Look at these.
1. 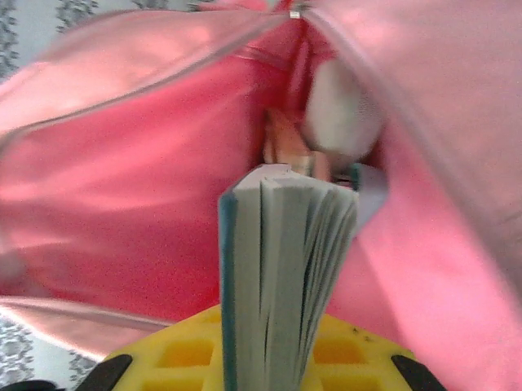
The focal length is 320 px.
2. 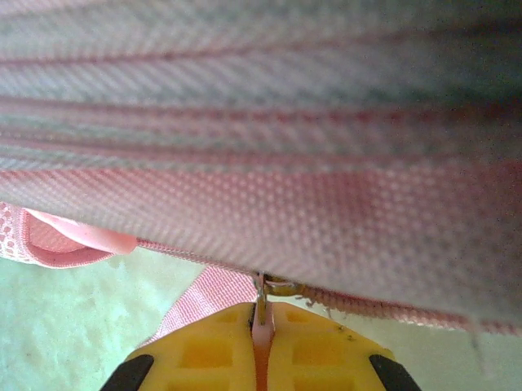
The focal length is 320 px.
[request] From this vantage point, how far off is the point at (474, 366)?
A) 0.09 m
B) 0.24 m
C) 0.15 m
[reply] A)
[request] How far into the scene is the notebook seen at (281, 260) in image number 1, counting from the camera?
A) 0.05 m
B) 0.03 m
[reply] A)
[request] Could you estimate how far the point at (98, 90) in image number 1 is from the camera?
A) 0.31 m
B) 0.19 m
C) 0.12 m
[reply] B)
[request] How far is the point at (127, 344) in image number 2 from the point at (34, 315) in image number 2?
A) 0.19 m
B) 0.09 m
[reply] B)
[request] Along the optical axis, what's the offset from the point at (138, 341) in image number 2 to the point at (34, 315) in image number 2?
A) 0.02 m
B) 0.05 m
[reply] B)
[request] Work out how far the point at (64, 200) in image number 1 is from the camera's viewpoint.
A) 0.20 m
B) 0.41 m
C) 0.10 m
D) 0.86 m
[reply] A)
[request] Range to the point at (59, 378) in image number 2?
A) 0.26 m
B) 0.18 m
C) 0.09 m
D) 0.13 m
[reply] B)
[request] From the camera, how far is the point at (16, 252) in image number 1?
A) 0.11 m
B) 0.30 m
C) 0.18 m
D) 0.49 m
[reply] C)
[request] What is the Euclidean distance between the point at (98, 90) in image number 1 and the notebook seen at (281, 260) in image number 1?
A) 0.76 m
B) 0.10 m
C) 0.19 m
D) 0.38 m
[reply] C)
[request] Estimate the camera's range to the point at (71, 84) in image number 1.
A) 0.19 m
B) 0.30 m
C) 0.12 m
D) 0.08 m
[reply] A)
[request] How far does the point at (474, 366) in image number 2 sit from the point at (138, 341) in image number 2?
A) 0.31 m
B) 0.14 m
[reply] B)
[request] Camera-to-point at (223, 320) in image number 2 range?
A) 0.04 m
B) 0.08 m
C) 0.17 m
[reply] B)
